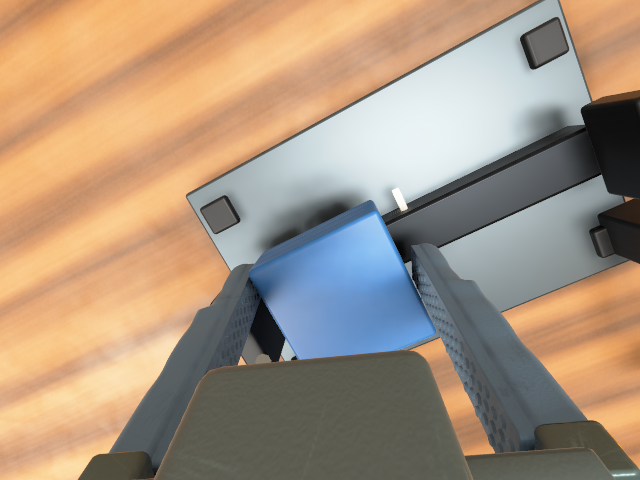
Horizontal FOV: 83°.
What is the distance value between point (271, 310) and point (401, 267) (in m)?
0.057

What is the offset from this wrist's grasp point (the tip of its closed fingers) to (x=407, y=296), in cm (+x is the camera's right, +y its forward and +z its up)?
(2.9, -2.0, -0.9)

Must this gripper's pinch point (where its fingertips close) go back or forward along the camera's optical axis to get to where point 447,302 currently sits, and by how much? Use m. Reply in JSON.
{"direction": "back", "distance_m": 0.052}

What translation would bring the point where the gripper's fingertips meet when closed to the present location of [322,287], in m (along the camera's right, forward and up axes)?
(-0.006, -0.019, -0.005)

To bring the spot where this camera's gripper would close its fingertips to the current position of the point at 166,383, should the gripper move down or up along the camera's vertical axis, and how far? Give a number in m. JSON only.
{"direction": "down", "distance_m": 0.024}

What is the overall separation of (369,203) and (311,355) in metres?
0.071

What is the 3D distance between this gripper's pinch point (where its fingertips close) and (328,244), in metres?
0.027

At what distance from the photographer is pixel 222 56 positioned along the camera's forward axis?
205 millimetres

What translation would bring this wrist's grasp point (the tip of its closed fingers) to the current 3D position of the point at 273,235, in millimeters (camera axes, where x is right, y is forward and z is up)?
(-34, 47, 17)

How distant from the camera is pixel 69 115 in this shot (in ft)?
0.719

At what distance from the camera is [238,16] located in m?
0.199

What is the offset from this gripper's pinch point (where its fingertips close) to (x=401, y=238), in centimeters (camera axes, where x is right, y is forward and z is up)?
(3.6, 2.0, 1.5)

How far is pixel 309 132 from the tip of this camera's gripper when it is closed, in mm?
80

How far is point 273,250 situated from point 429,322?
2.96 inches

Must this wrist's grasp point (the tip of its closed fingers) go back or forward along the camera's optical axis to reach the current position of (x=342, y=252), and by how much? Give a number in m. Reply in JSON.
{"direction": "back", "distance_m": 0.023}

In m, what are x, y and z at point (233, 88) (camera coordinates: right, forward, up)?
(-0.050, 0.209, 0.088)

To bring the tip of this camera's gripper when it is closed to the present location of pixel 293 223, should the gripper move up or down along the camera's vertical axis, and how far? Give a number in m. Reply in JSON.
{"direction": "up", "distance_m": 0.024}

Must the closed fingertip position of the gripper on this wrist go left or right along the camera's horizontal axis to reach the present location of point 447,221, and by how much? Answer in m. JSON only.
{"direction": "right", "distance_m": 0.058}

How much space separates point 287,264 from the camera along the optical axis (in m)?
0.148

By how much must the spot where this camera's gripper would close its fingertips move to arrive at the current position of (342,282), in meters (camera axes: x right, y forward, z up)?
(0.003, -0.020, -0.003)
